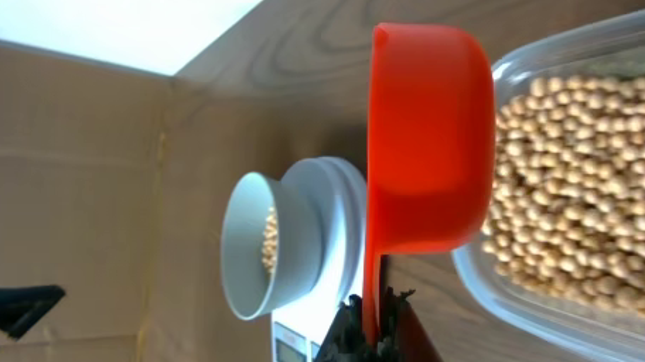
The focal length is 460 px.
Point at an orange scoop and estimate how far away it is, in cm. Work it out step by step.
Location: (430, 143)
Opposite edges: (368, 183), (489, 187)
Apparent size = √((489 − 368)² + (187 − 183)²) = 121 px
Real size ≈ 2.9 cm
Depth = focal length × real size / apparent size = 460 × 2.9 / 121 = 11.0 cm
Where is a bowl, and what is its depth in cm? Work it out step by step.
Location: (301, 239)
Opposite edges: (271, 178), (271, 311)
Apparent size = 311 − 178 = 133 px
Real size ≈ 10.0 cm
Depth = focal length × real size / apparent size = 460 × 10.0 / 133 = 34.6 cm
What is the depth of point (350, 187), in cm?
36.7
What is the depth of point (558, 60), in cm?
18.3
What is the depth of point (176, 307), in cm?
83.6
